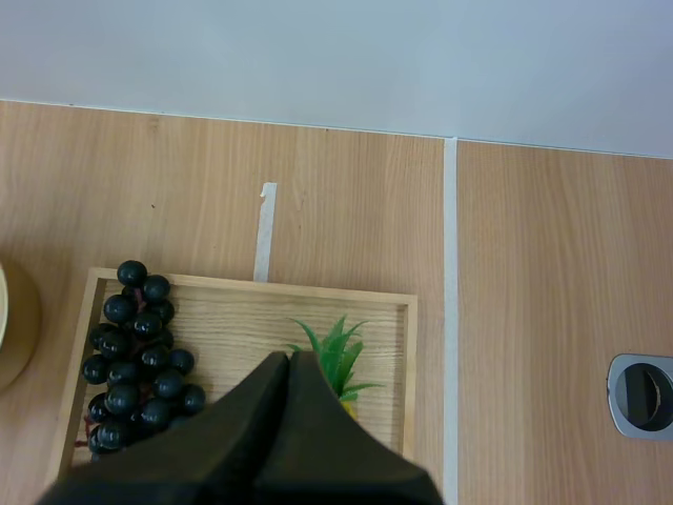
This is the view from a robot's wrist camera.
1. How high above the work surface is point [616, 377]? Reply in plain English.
Measured up from the work surface, point [616, 377] is at 0.0cm.
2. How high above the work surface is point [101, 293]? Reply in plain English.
Measured up from the work surface, point [101, 293] is at 1.7cm.
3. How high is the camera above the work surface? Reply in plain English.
The lens's height over the work surface is 34.8cm.
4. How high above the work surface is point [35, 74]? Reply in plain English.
Relative to the work surface, the height of point [35, 74] is 4.3cm.
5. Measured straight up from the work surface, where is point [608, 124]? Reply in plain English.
Point [608, 124] is 4.4cm above the work surface.
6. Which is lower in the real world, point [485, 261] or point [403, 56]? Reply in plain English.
The one that's lower is point [485, 261].
